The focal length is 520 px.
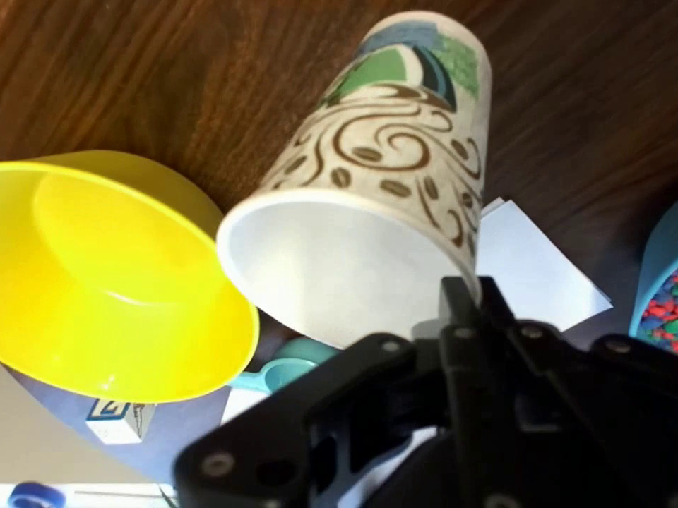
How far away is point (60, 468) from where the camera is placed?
1044mm

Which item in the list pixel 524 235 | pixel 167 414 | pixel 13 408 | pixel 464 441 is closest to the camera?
pixel 464 441

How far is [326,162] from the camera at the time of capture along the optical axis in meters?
0.147

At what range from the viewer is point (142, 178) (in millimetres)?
249

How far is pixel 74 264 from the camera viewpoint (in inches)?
13.66

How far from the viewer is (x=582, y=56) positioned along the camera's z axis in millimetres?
238

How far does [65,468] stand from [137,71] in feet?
3.353

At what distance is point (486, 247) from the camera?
0.317 meters

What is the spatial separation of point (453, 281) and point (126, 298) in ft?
0.888

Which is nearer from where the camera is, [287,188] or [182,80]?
[287,188]

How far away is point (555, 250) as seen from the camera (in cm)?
31.3

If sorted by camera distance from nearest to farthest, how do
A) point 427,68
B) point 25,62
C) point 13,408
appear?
point 427,68, point 25,62, point 13,408

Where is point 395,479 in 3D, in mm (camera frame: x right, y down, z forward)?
(9, 37, 85)

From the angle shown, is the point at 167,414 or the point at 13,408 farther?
the point at 13,408

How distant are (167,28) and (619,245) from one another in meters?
0.277

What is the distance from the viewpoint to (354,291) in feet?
0.674

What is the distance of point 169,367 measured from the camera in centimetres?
33.8

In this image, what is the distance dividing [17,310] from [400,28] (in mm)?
273

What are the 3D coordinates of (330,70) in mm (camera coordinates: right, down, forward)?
(-4, -91, 256)

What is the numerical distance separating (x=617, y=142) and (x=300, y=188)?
203 millimetres

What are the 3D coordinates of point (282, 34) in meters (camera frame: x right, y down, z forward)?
(-0.026, -0.104, 0.248)

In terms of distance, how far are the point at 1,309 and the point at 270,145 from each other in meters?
0.185

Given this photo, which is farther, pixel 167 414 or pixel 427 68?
pixel 167 414
